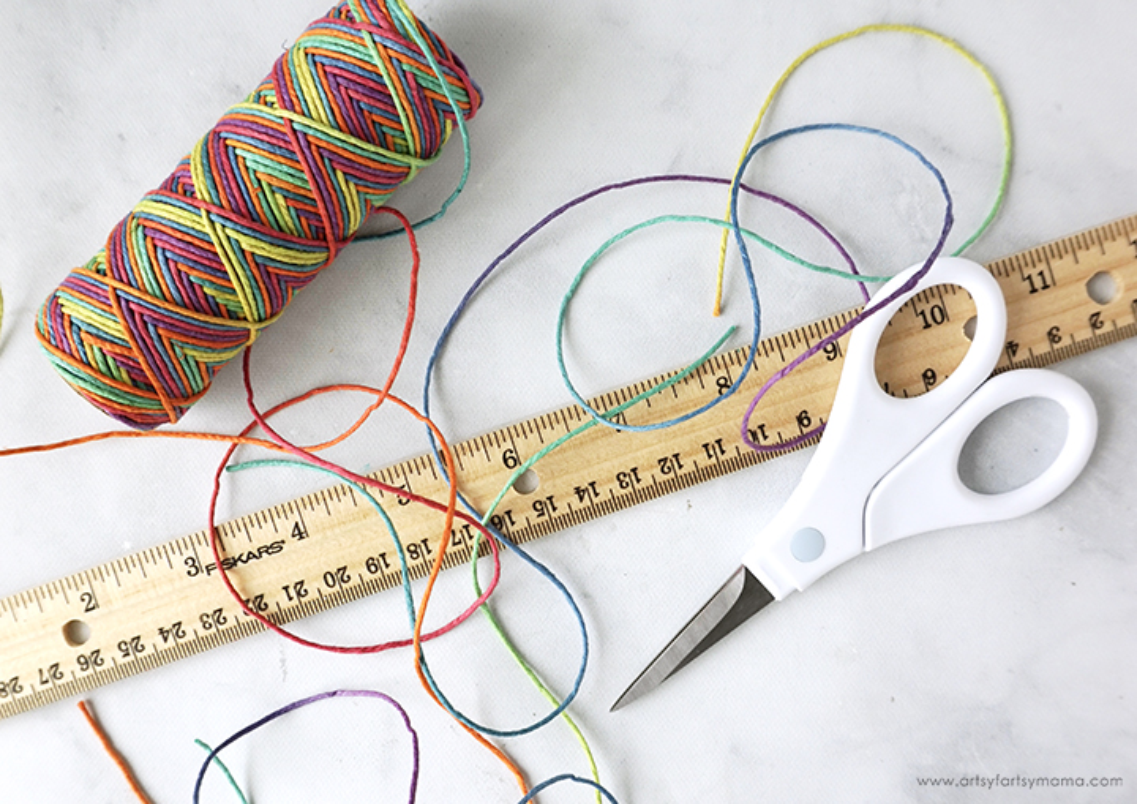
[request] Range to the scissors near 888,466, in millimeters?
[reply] Looks like 263 mm.
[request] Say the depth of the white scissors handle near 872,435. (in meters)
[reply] It's roughly 0.261 m from the lens.
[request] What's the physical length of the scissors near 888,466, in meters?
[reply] I make the scissors near 888,466 about 0.125 m.
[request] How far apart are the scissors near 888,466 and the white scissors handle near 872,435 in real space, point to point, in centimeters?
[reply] Best guess: 0.9 cm.
